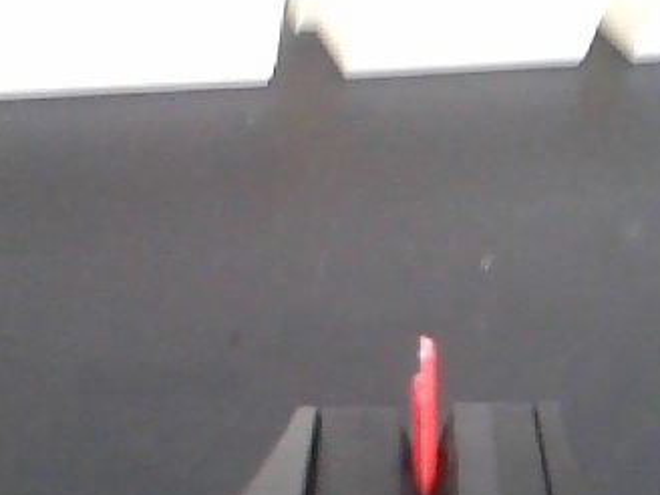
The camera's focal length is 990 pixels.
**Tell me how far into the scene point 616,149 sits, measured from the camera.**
41.9 centimeters

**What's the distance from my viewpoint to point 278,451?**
10.6 centimeters

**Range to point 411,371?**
30.4 centimeters

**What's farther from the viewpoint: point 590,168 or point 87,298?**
point 590,168

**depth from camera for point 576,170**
40.4 centimeters

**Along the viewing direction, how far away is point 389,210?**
36.7 centimeters

